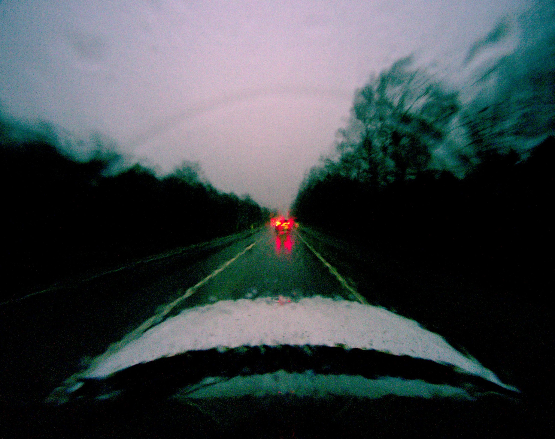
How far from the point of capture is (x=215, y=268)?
6295 mm

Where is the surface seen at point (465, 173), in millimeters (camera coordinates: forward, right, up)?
(10586, 9365, 2247)

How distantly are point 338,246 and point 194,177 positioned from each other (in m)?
28.3

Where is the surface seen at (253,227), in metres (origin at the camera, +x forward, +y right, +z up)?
(39.10, -5.20, -1.74)

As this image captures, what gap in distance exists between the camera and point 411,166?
50.5 feet

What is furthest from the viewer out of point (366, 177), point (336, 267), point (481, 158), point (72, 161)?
point (366, 177)

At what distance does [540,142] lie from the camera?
858cm

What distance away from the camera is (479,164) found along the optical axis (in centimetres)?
984

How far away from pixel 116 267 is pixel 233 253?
3915 millimetres

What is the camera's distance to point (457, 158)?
1081cm

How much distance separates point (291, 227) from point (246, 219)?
65.4 ft

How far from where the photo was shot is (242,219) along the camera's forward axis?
41.3 meters

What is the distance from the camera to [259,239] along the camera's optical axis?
16.3m

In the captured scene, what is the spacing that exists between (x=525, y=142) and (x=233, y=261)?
42.4 feet

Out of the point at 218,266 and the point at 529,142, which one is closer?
the point at 218,266

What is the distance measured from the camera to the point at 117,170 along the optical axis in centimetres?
1962

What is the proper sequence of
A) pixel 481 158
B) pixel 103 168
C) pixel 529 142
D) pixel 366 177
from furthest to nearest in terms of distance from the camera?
pixel 366 177, pixel 103 168, pixel 481 158, pixel 529 142

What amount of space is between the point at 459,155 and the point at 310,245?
899 centimetres

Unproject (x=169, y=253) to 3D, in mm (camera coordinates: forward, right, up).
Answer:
(9715, -5226, -1630)

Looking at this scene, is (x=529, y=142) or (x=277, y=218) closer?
(x=529, y=142)

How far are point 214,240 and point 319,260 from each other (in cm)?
1057

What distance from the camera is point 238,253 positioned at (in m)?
9.31
